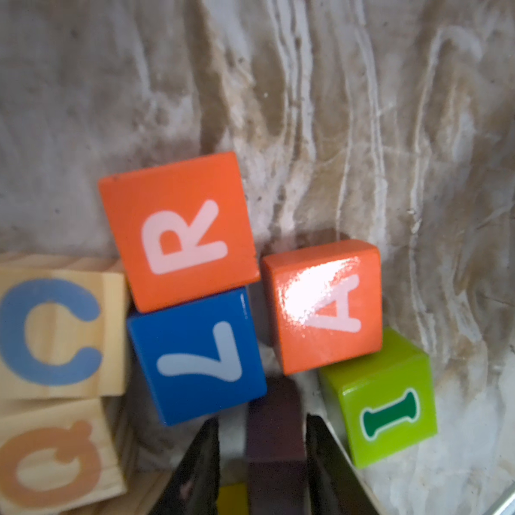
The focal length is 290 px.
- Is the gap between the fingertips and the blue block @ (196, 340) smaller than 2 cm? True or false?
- false
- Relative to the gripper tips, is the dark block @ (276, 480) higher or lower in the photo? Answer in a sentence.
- The dark block @ (276, 480) is lower in the photo.
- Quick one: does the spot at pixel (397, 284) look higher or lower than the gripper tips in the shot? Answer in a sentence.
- In the shot, the spot at pixel (397, 284) appears higher than the gripper tips.
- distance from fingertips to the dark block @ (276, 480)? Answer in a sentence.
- Right now, the dark block @ (276, 480) is 2.1 cm from the gripper tips.
